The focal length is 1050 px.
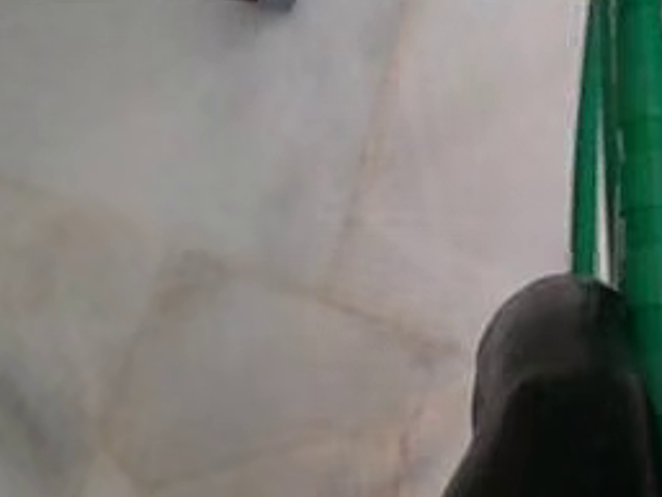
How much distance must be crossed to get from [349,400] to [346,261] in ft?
0.292

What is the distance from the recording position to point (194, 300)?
0.692 metres

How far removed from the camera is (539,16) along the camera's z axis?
674 mm

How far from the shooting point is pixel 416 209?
2.205 ft

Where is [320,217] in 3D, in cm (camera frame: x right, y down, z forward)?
(-0.5, -1.9, 68.4)

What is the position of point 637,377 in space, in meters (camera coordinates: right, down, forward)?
(0.021, 0.009, 0.070)

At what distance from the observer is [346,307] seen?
67.1 centimetres

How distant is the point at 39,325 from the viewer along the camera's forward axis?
70.9 cm

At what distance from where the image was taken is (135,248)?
2.313ft

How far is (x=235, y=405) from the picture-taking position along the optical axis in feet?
2.215

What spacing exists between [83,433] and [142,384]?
0.160ft

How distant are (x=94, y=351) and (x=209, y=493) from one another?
4.71 inches

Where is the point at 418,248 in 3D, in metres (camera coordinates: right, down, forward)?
(0.058, 0.001, 0.668)

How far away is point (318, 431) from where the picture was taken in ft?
2.173

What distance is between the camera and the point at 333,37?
27.60 inches

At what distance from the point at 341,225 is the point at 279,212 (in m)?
0.042
